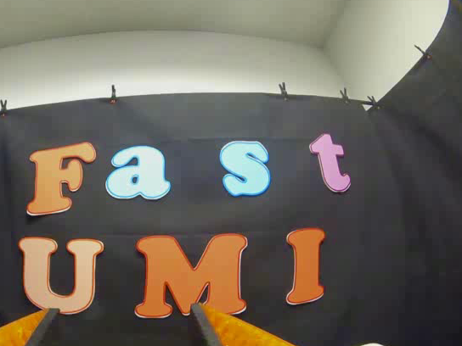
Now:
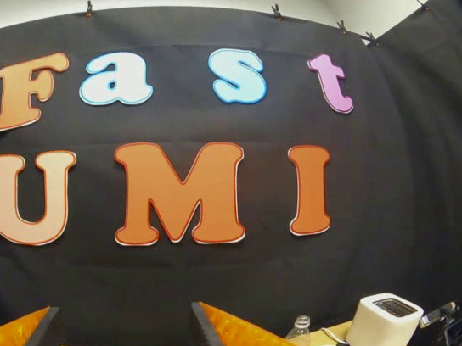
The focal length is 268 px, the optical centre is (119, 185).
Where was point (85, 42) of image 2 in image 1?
[110, 132]
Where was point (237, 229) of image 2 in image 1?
[239, 303]
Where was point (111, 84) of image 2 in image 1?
[134, 179]
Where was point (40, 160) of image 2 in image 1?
[71, 246]
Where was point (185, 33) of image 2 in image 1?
[200, 125]
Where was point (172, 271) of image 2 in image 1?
[182, 339]
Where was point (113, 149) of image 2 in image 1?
[135, 240]
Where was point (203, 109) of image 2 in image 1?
[213, 203]
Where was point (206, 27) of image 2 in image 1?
[219, 116]
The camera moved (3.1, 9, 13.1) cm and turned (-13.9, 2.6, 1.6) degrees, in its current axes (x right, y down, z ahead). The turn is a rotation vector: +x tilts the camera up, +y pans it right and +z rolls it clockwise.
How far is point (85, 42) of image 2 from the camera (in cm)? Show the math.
Match in image 1: (110, 132)
Lens distortion: too large to triangulate
Estimated depth ≈ 78.6 cm
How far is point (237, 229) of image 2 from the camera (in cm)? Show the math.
Match in image 1: (239, 303)
Lens distortion: too large to triangulate
Estimated depth ≈ 60.6 cm
